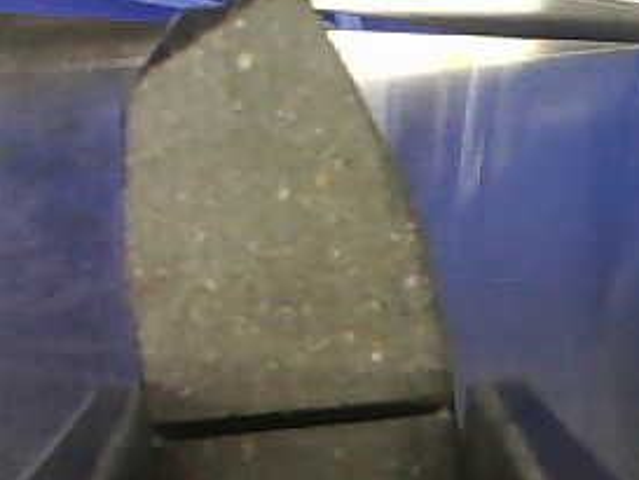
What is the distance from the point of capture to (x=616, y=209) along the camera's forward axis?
54.1cm

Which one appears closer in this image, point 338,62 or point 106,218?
point 338,62

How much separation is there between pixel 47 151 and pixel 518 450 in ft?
1.404

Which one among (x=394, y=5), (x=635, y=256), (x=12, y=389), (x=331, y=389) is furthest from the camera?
(x=394, y=5)

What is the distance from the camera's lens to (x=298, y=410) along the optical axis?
120mm

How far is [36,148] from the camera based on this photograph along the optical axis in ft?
1.652

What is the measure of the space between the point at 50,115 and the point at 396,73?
17.3cm

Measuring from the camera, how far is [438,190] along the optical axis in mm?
528

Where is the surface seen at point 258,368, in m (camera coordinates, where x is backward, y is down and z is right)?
(-0.120, 0.013, -0.006)

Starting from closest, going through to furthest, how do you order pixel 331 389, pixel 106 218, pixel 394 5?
1. pixel 331 389
2. pixel 106 218
3. pixel 394 5

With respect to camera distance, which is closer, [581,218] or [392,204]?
[392,204]

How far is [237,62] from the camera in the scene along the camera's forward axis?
5.05 inches

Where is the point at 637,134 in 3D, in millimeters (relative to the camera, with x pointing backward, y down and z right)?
(-579, -53, 159)

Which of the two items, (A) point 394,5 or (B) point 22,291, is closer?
(B) point 22,291

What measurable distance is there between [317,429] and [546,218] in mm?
423

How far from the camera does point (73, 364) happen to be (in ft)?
1.425

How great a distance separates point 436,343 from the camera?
122 mm

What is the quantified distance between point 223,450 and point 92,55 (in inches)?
17.93

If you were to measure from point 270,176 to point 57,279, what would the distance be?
0.349m

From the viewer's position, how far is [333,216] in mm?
124

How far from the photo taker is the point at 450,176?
53.5cm

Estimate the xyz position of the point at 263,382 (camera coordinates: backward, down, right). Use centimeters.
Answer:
(-12.0, 1.5, -0.6)

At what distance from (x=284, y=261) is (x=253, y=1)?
0.031 meters
